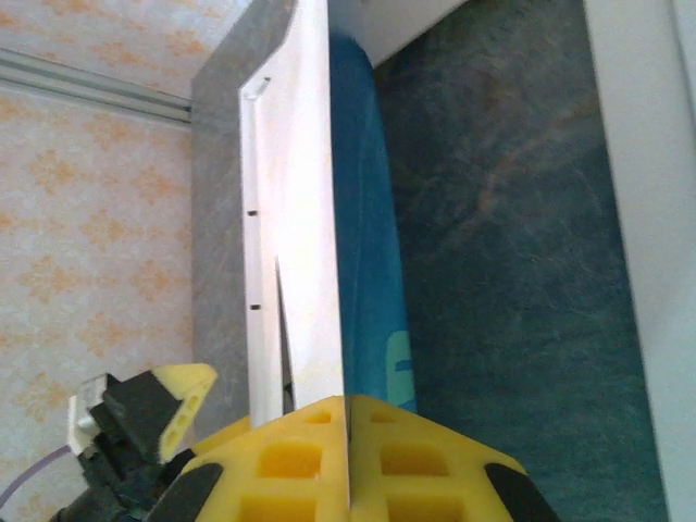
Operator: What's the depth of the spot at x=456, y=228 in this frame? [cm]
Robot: Around 23 cm
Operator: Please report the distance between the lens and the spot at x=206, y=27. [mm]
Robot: Around 489 mm
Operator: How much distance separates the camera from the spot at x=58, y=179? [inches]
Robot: Around 22 in
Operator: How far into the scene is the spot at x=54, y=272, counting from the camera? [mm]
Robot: Around 539 mm
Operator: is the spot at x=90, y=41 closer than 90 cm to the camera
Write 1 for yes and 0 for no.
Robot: 1
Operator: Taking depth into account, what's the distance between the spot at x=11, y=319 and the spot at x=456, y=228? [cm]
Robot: Around 55 cm
